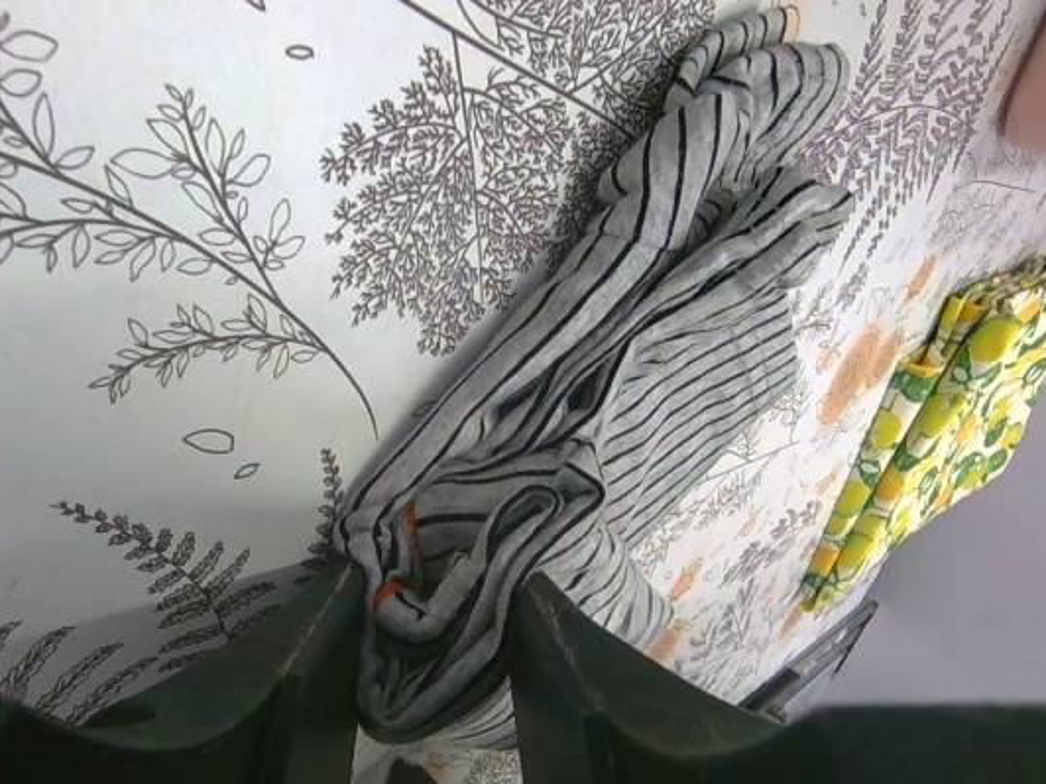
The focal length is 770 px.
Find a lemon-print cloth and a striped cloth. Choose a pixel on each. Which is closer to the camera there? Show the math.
Lemon-print cloth: pixel (958, 401), depth ≈ 38.4 cm
Striped cloth: pixel (608, 392), depth ≈ 14.4 cm
Compare the depths: 14.4 < 38.4
Closer: striped cloth
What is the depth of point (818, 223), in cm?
15.4
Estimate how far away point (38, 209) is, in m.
0.083
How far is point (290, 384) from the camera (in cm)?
11.9
